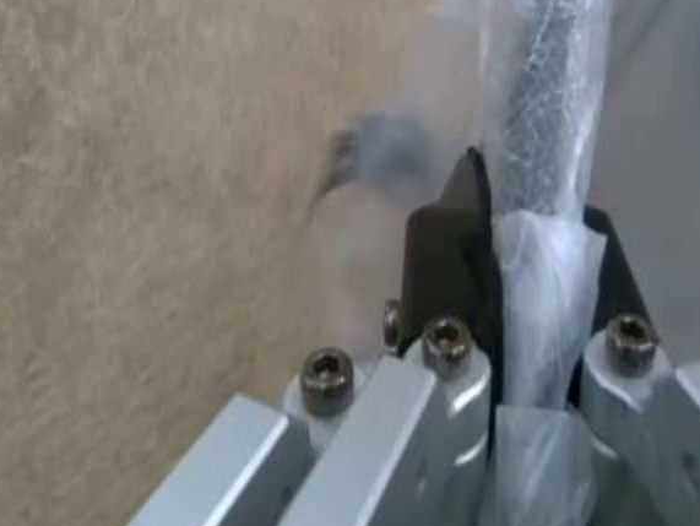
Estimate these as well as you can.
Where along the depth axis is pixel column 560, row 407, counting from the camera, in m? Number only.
0.099

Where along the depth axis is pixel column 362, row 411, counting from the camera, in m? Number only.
0.084

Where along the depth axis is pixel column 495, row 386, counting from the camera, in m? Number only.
0.101

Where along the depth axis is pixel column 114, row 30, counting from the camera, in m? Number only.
0.428

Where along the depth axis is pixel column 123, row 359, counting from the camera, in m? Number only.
0.378

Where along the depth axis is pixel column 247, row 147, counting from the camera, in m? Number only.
0.402

